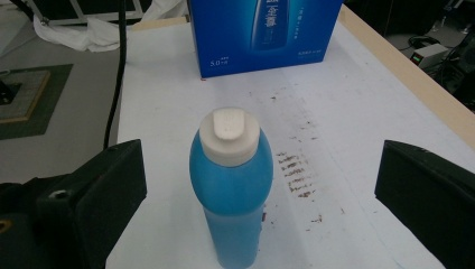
Which is closer: the box at (258, 35), the cap at (230, 129)?
=> the cap
How wide do my fingers need to spread to hold the cap at (230, 129)?
=> around 1.2 inches
Using depth, how far is the cap at (230, 129) from the box at (258, 35)?
=> around 13.3 inches
